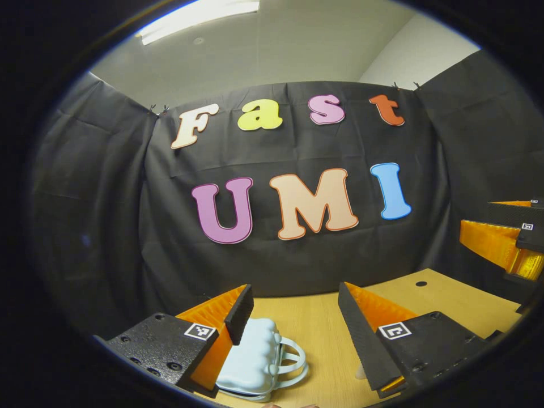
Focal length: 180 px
Prompt: nearer the camera? the wooden table at (308, 328) or the spot at pixel (437, 209)
Options: the wooden table at (308, 328) | the spot at pixel (437, 209)
Response: the wooden table at (308, 328)

Prompt: depth of the spot at pixel (237, 300)
Options: 19.1 cm | 11.4 cm | 32.0 cm
Response: 11.4 cm

Prompt: Q: distance between the wooden table at (308, 328) and the spot at pixel (358, 190)?
Options: 20.5 cm | 64.8 cm | 36.5 cm
Response: 64.8 cm

Prompt: Need depth of the spot at pixel (358, 190) from the camera.
Options: 126.8 cm | 69.5 cm
Response: 69.5 cm

Prompt: Next: the spot at pixel (337, 315) or the spot at pixel (314, 261), which is closer to the camera?
Options: the spot at pixel (314, 261) | the spot at pixel (337, 315)
Response: the spot at pixel (337, 315)

Prompt: What is the true 3D distance from the spot at pixel (329, 151) to the spot at pixel (437, 209)?
Options: 33.0 cm | 62.8 cm
Response: 62.8 cm

Prompt: please estimate depth for the spot at pixel (329, 151)
Options: 214.2 cm | 126.0 cm | 43.6 cm | 74.1 cm
Response: 74.1 cm

Prompt: Distance from the spot at pixel (314, 261) to the spot at pixel (337, 315)?
Options: 13.4 cm | 56.5 cm | 27.5 cm
Response: 27.5 cm

